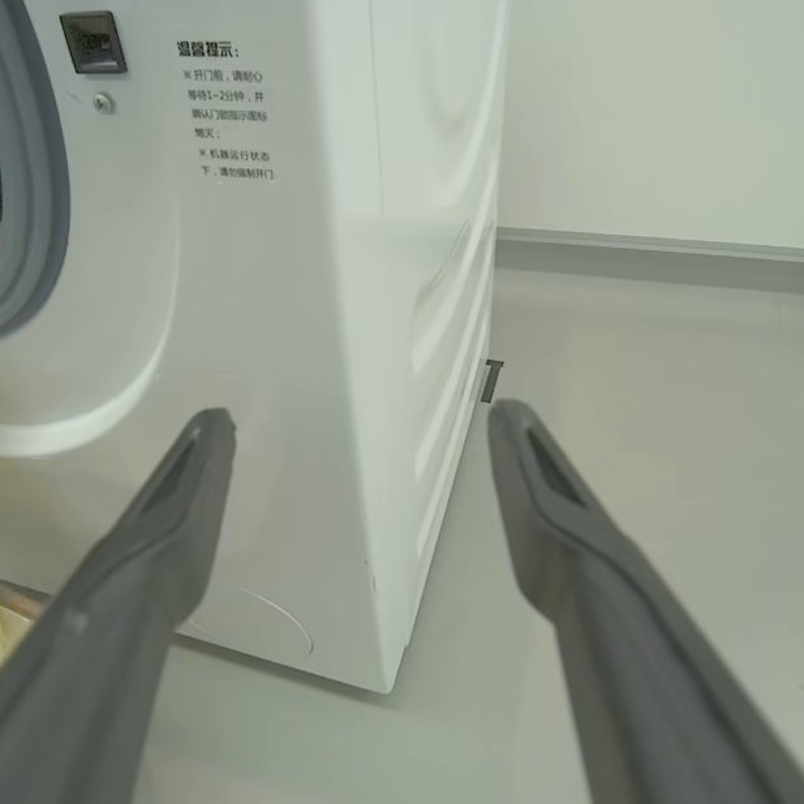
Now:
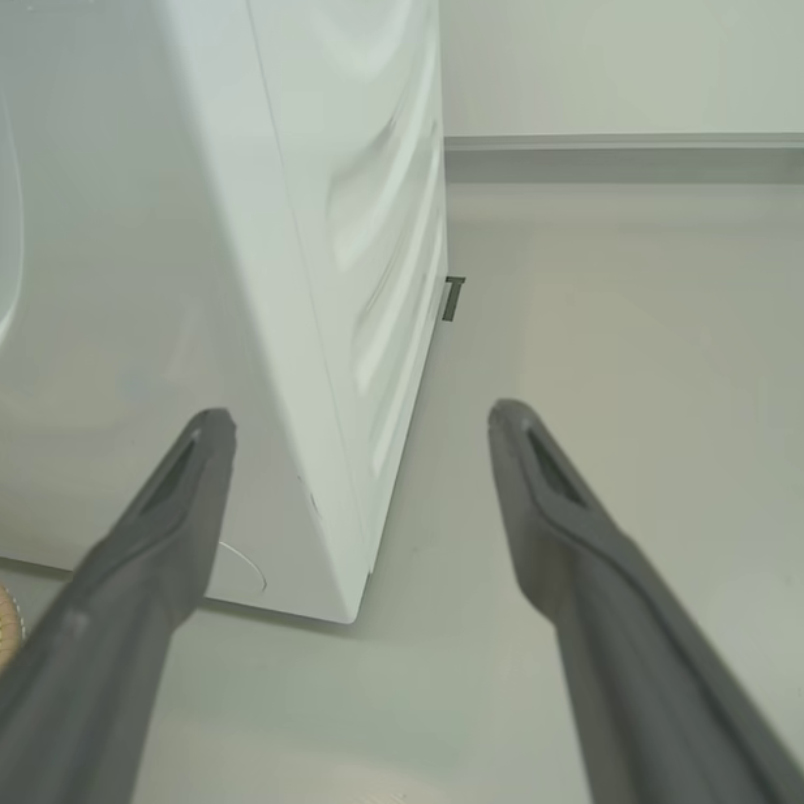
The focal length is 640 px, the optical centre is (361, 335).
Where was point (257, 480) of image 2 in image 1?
[327, 558]
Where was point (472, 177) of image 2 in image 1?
[518, 265]
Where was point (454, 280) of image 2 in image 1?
[493, 363]
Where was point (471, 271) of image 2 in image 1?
[509, 357]
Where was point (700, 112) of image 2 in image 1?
[736, 225]
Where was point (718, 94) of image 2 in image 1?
[754, 210]
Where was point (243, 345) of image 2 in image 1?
[340, 447]
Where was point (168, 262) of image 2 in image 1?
[290, 376]
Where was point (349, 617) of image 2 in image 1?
[387, 687]
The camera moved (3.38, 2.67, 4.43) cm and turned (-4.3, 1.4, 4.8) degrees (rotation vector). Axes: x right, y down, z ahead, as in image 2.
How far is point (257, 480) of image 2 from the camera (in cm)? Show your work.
In image 1: (327, 558)
Lens distortion: small
Without the rotation = (327, 558) rotated by (4.3, -1.4, -4.8) degrees = (329, 508)
Disparity in x = 329 - 257 = 72 px
Pixels from centre = 329 - 361 = -32 px
Depth = (focal length * move right - pixels from centre * move ahead) / disparity = (640 * 3.38 - (-32) * 4.43) / 72 = (2163.2 - (-141.76)) / 72 = 2304.96 / 72 = 32.0 cm
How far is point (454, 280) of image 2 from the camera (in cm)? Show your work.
In image 1: (493, 363)
Lens distortion: small
Without the rotation = (493, 363) rotated by (4.3, -1.4, -4.8) degrees = (477, 305)
Disparity in y = 305 - 280 = 25 px
Pixels from centre = 305 - 335 = -30 px
Depth = (focal length * move down - pixels from centre * move ahead) / disparity = (640 * 2.67 - (-30) * 4.43) / 25 = (1708.8 - (-132.9)) / 25 = 1841.7 / 25 = 73.7 cm
